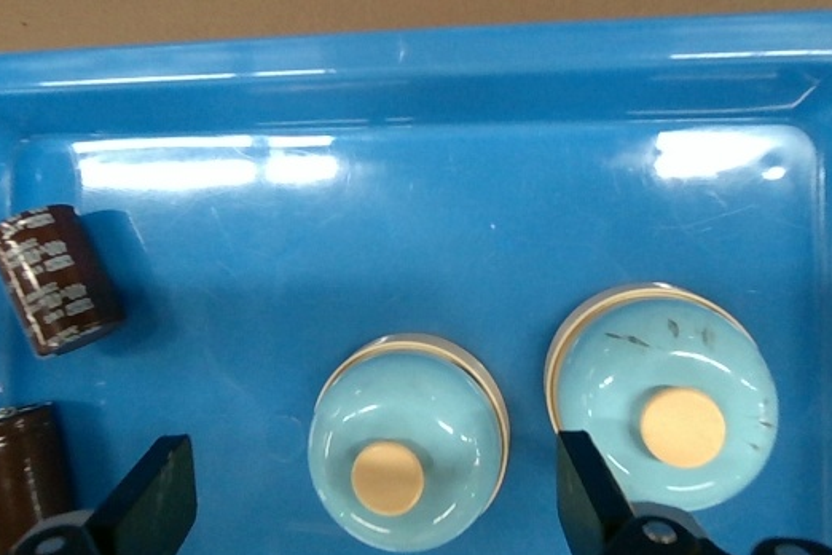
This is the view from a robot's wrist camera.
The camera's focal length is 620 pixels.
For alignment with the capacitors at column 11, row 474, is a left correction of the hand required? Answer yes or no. Yes
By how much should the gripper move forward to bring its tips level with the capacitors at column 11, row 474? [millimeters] 42
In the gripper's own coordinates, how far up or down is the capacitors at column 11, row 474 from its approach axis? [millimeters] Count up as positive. -32
